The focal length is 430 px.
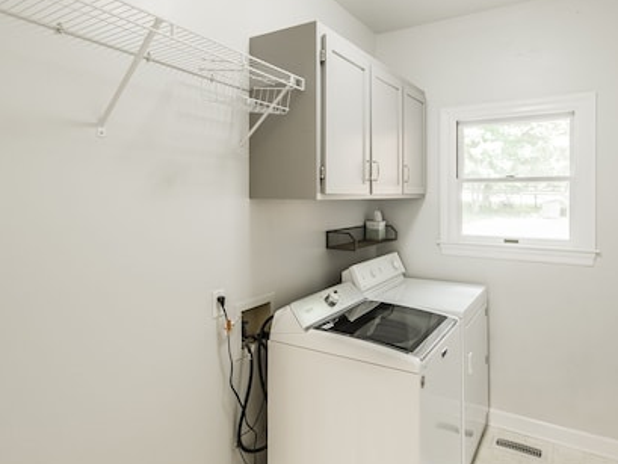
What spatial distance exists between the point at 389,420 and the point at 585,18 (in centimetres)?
244

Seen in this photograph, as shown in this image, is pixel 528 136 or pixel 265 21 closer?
pixel 265 21

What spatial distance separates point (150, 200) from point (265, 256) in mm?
703

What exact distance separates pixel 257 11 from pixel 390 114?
0.91 metres

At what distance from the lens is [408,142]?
2.65 meters

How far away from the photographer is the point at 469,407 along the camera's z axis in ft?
7.65

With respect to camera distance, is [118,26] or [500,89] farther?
[500,89]

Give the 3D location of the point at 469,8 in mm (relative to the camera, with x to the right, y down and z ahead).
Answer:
(1020, -1426, 2639)

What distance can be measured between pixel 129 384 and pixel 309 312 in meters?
0.78

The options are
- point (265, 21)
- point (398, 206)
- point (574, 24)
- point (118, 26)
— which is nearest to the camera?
point (118, 26)

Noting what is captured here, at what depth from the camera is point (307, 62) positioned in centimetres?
179

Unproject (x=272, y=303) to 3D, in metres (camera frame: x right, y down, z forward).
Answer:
(-0.18, 0.34, 2.16)

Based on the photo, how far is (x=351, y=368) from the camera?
1.74 metres

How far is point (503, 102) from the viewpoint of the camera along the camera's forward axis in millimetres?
2658

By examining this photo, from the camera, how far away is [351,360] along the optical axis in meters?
1.74

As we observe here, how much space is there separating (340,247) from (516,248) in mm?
1137

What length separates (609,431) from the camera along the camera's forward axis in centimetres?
253

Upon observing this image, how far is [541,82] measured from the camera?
254 cm

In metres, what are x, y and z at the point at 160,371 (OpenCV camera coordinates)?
(-0.53, 0.50, 1.60)

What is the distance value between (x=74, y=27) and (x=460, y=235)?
247 centimetres

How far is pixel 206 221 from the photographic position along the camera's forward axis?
1749mm

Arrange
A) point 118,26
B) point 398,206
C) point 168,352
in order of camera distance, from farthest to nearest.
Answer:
point 398,206 → point 168,352 → point 118,26
